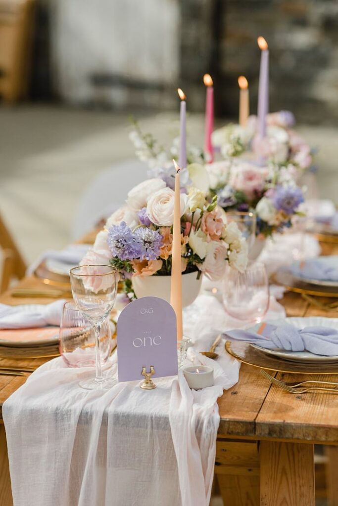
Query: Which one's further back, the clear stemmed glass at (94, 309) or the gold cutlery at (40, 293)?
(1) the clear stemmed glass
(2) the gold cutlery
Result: (2)
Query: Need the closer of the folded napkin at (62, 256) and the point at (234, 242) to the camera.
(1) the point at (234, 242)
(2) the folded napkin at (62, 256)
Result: (1)
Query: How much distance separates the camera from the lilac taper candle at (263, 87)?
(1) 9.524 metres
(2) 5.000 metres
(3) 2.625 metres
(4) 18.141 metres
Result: (3)
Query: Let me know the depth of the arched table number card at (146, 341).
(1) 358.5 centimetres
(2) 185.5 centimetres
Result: (2)
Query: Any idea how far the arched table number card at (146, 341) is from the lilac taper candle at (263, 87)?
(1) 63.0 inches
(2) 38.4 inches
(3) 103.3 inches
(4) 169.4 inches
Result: (2)
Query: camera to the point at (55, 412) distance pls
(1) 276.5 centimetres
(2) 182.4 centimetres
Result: (2)
